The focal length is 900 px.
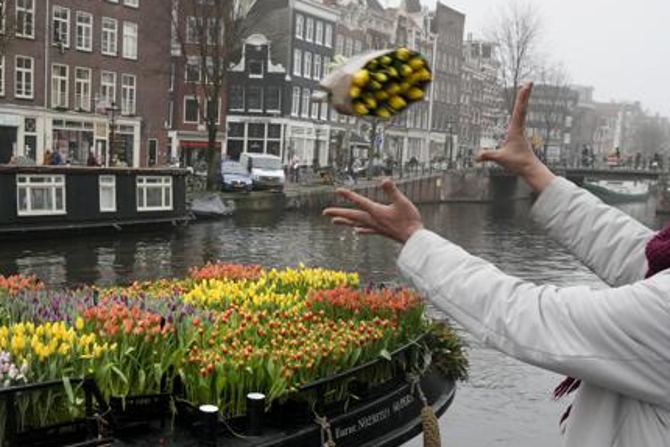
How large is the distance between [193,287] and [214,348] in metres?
2.44

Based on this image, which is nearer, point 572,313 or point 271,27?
point 572,313

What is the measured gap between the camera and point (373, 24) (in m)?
67.2

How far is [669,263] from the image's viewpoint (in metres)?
1.82

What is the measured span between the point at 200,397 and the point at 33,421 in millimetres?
1221

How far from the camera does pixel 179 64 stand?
50643 mm

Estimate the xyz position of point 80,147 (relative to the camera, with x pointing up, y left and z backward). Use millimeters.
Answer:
(3736, 12409, -43122)

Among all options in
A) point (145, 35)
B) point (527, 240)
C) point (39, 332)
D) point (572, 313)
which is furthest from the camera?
point (145, 35)

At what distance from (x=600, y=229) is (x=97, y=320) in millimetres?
3833

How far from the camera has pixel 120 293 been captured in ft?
22.4

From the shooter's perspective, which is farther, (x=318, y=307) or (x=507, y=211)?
(x=507, y=211)

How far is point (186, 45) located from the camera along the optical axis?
49.9 meters

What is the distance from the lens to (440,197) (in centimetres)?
5487

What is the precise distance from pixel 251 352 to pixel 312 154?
54.5 metres

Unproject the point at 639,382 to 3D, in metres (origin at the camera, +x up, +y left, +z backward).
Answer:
(-0.29, -0.54, -1.70)

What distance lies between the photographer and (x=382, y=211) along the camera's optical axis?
2088 millimetres

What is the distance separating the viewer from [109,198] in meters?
25.2

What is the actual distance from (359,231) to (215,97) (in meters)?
39.4

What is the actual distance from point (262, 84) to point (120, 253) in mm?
32998

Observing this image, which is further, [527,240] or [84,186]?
[527,240]

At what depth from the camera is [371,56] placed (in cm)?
323

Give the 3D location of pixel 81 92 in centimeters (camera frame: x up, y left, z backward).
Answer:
(641, 1240, -4350)

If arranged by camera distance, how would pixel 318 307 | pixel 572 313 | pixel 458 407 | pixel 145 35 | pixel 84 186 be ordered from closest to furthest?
pixel 572 313 < pixel 318 307 < pixel 458 407 < pixel 84 186 < pixel 145 35
